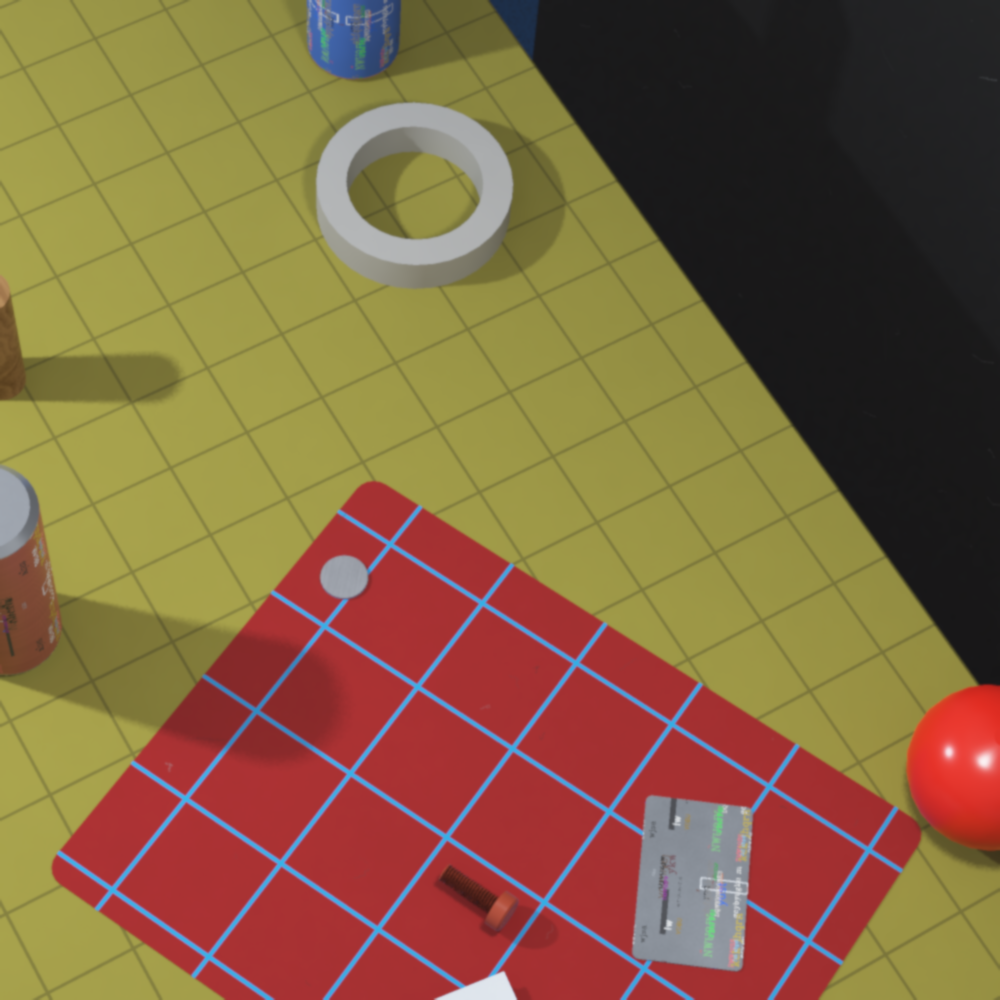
The direct distance between the coin @ (344, 577) and the card @ (693, 883) works out to 0.24m.
In this image, the depth of pixel (236, 950) is roughly 1.31m.
The distance from the camera to pixel (515, 717) comes out to 1.38m.
In camera coordinates, pixel (992, 590) has a depth of 1.85m.
The distance between the lens and the card @ (693, 883) is 1.34m.
The camera sees the bolt @ (481, 897) at a depth of 1.32m.
